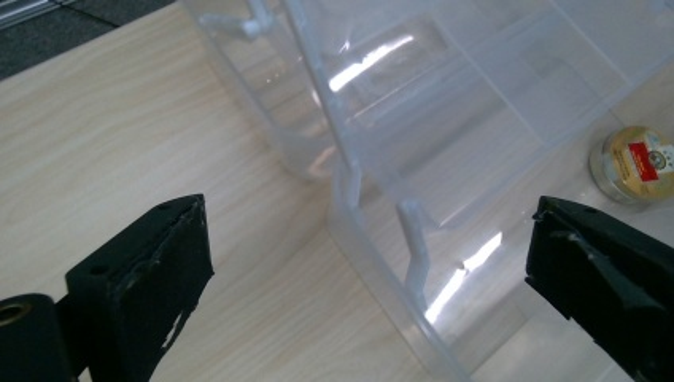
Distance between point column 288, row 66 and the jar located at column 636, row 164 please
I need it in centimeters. approx 32.3 centimeters
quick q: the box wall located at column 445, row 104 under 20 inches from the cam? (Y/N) Y
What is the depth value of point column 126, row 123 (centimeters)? Depth: 28.4 centimeters.
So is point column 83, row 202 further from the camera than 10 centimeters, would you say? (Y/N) Y
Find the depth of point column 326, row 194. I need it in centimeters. About 29.0 centimeters from the camera.
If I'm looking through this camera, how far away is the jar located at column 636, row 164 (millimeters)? Roughly 303 millimeters.
